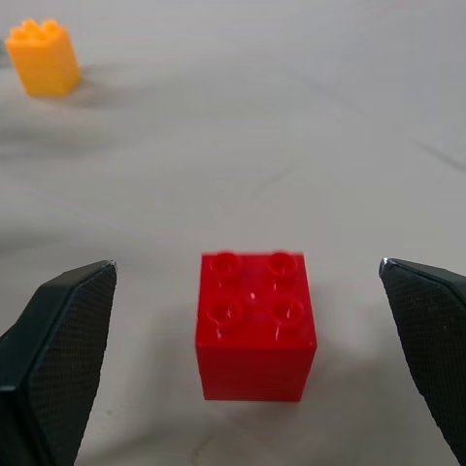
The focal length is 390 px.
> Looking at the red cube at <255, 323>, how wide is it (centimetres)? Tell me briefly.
roughly 3.0 centimeters
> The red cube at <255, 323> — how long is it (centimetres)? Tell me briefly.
around 4.5 centimeters
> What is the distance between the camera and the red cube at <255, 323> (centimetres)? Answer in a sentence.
It's 9.9 centimeters away.
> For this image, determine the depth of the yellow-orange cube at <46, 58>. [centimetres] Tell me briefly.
Roughly 24.5 centimeters from the viewpoint.
